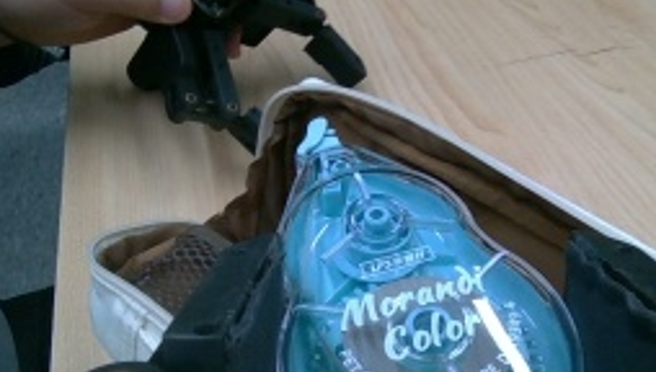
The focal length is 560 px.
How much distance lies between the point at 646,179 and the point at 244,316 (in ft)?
0.99

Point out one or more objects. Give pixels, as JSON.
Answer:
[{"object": "clear blue correction tape dispenser", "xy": [424, 337]}]

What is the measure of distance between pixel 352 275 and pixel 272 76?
0.33 m

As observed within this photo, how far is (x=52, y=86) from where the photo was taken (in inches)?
57.76

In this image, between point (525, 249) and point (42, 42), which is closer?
point (525, 249)

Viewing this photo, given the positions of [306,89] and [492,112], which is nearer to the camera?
[306,89]

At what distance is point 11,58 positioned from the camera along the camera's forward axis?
14.38 inches

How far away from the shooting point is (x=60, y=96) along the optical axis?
143.6cm

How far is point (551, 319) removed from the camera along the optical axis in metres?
0.09

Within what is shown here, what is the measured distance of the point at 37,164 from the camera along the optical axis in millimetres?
1265

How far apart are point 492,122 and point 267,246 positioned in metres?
0.29

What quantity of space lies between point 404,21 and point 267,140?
0.801ft

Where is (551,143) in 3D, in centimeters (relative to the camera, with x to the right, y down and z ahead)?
(13.6, -2.6, 33.3)

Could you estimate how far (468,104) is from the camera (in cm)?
36.5

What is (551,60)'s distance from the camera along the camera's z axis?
0.39m

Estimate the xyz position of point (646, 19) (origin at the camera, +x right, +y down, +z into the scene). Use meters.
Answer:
(0.247, -0.129, 0.424)

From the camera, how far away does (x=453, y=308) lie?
0.08 m
